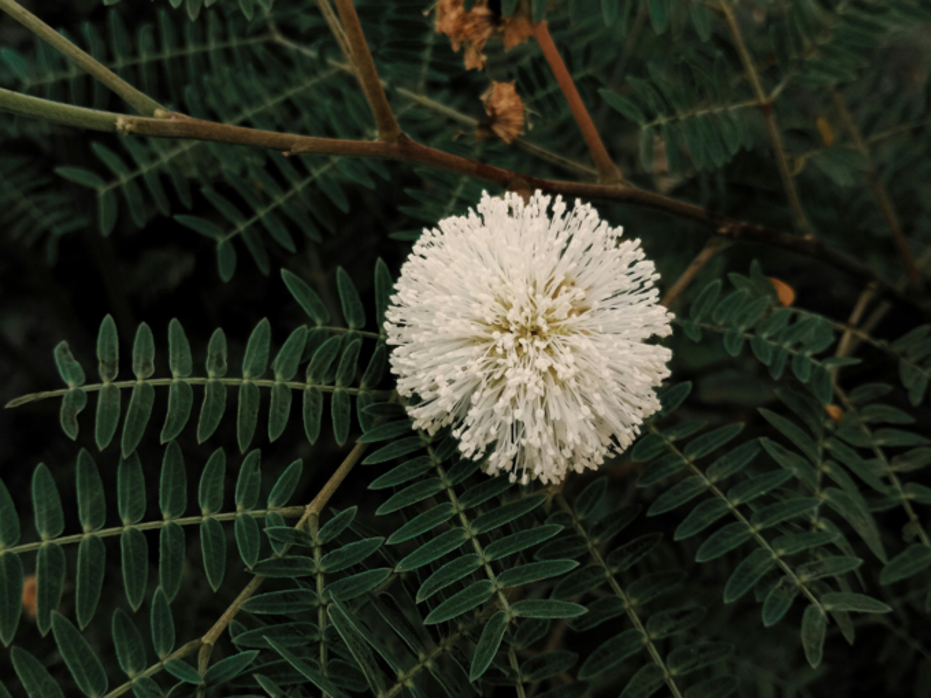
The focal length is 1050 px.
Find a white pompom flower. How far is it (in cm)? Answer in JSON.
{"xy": [530, 337], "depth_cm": 9.4}
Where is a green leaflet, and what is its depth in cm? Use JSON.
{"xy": [89, 578], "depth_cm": 9.1}
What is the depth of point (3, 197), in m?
0.137
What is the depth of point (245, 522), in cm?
9.4
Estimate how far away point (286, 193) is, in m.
0.121
